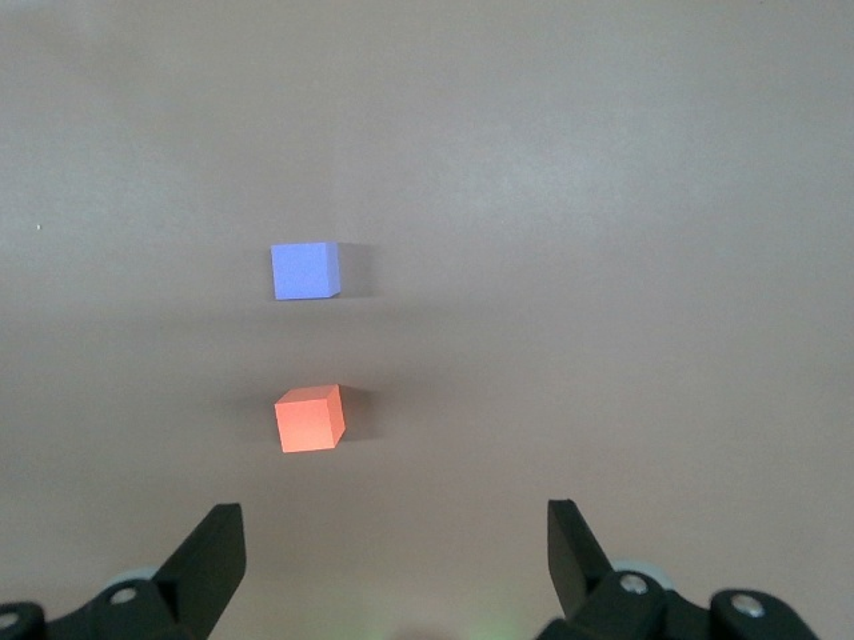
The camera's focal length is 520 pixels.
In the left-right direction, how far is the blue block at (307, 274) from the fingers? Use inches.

4.7 in left

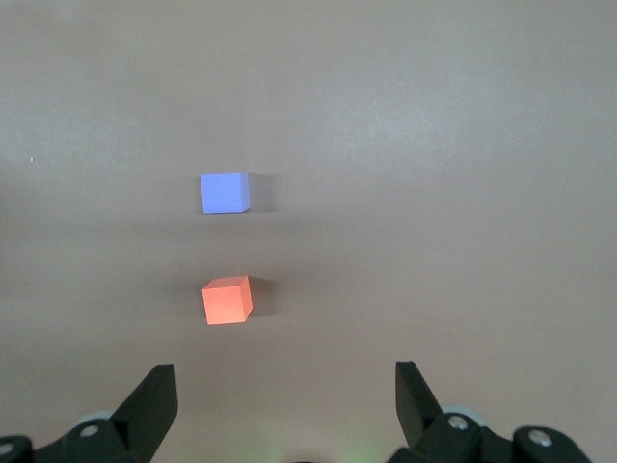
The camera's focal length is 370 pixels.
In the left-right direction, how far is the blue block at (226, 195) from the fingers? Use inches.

4.4 in left

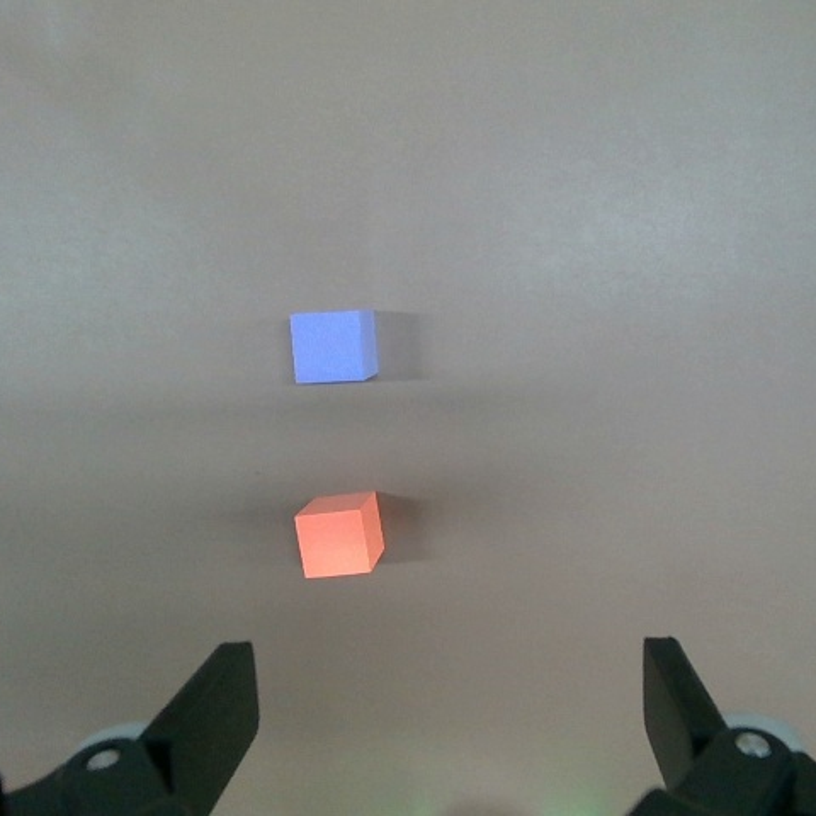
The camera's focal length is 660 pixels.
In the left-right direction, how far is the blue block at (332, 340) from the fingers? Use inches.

4.8 in left

